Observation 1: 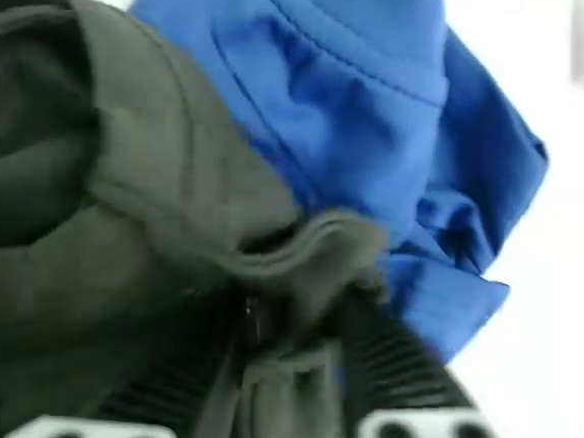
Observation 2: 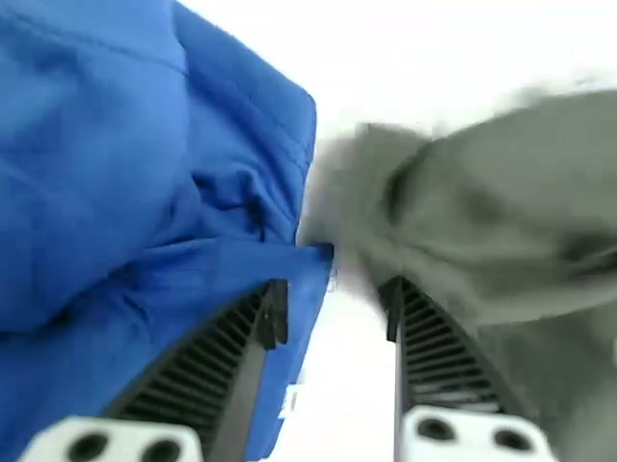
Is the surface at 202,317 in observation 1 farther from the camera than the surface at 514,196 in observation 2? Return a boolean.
False

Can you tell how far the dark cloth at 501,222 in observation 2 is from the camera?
5.5 inches.

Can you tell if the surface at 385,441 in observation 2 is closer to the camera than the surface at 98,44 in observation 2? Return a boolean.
False

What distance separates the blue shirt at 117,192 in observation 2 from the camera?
4.6 inches.

